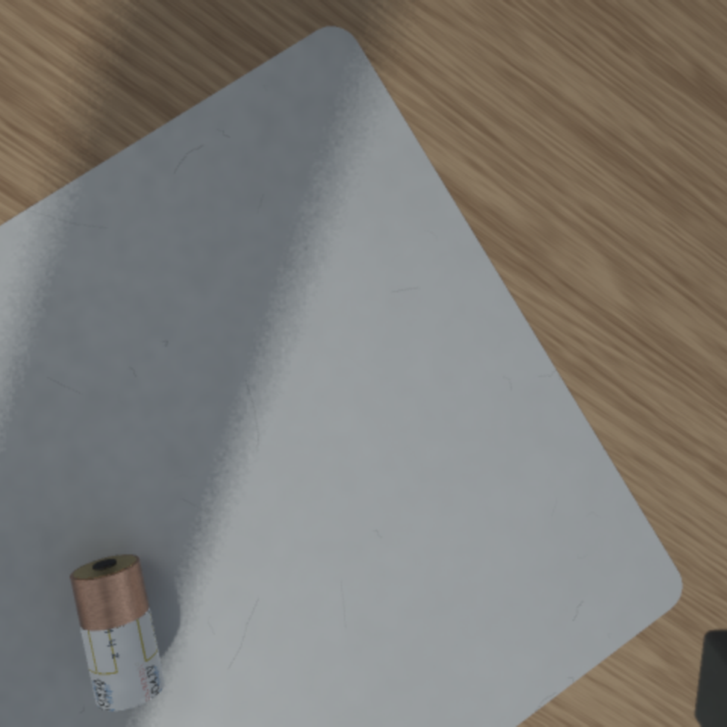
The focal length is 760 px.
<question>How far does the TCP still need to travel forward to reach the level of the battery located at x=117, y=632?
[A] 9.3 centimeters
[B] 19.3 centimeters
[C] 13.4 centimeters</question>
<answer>C</answer>
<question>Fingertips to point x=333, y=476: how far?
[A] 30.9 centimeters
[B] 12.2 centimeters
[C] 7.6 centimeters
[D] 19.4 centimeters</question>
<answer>D</answer>
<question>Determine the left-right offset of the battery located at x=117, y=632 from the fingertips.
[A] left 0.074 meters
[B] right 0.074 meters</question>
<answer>A</answer>
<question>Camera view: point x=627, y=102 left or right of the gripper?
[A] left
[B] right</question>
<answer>B</answer>
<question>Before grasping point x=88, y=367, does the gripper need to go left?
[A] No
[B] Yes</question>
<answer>B</answer>
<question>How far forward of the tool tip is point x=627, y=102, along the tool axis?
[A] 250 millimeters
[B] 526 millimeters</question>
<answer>A</answer>
